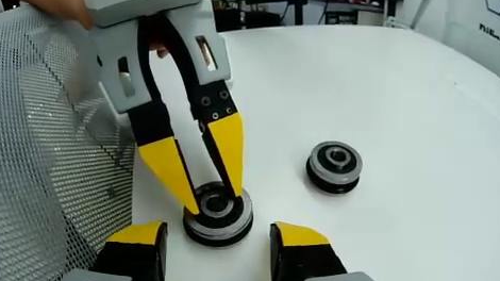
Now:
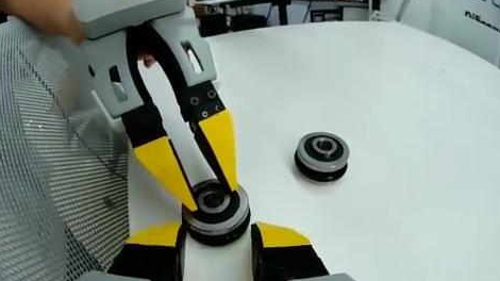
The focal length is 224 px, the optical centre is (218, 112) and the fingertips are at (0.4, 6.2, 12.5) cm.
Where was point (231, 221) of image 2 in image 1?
[233, 226]
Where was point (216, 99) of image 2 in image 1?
[228, 100]
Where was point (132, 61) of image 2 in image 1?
[143, 53]
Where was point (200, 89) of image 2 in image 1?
[212, 89]
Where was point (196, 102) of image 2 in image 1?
[207, 103]
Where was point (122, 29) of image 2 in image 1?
[135, 18]
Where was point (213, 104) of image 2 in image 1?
[224, 106]
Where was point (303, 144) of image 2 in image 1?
[316, 153]
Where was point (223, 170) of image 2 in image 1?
[229, 175]
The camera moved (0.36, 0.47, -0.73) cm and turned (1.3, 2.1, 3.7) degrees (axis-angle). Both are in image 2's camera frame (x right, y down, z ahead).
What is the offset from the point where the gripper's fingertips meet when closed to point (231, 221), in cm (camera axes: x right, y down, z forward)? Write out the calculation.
In image 1: (233, 226)
Lens distortion: too large to triangulate
Estimated depth ~ 11.9 cm
Right of the camera ~ 0.8 cm
Down from the camera ~ 6.3 cm
From the fingertips = (right, down, depth) - fingertips = (0.8, 6.3, 11.9) - (0.4, 6.2, 12.5) = (0.4, 0.1, -0.6) cm
Is that point where the fingertips would close? yes
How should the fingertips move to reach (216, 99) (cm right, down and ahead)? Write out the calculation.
In image 1: (228, 100)
Lens distortion: small
Without the rotation = (228, 100) rotated by (-1.3, -2.1, -3.7) degrees = (219, 105)
Disparity in y = 105 - 99 = 6 px, too small to triangulate
Estimated depth ~ 14.0 cm
Right of the camera = (x - centre x) * depth / focal length = (216 - 218) * 14.0 / 224 = -0.1 cm
Down from the camera = (y - centre y) * depth / focal length = (99 - 112) * 14.0 / 224 = -0.8 cm
From the fingertips = (right, down, depth) - fingertips = (-0.1, -0.8, 14.0) - (0.4, 6.2, 12.5) = (-0.5, -7.0, 1.5) cm
Is that point where the fingertips would close? no
